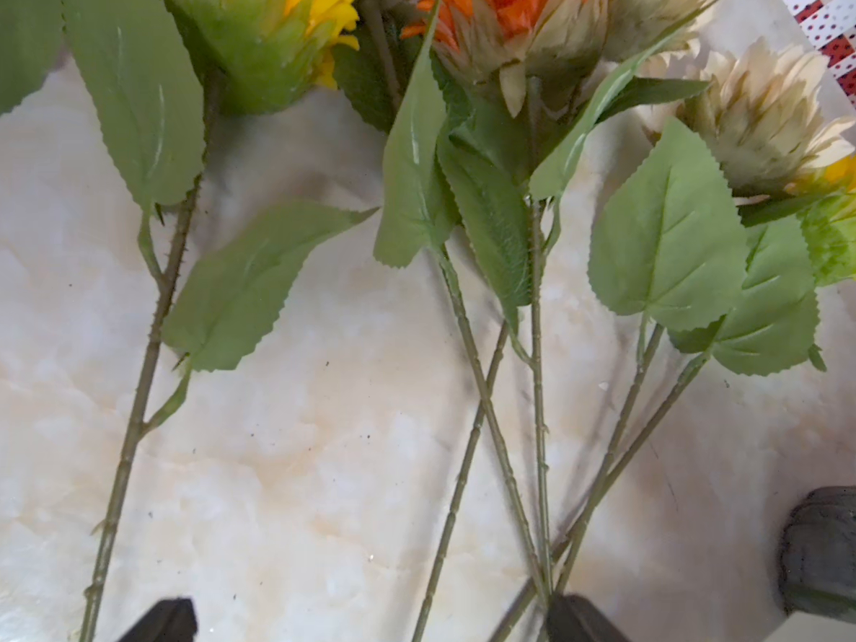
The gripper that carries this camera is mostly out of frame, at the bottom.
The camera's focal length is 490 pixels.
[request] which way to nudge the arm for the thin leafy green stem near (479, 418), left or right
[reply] The thin leafy green stem near (479, 418) is positioned to the gripper's right.
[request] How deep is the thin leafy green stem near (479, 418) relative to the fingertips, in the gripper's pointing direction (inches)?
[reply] The gripper's remaining advance to be level with the thin leafy green stem near (479, 418) is 5.3 inches.
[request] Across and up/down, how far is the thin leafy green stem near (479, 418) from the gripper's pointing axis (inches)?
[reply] The sideways and vertical offset from the gripper's axis to the thin leafy green stem near (479, 418) is 2.1 inches right and 1.9 inches down.
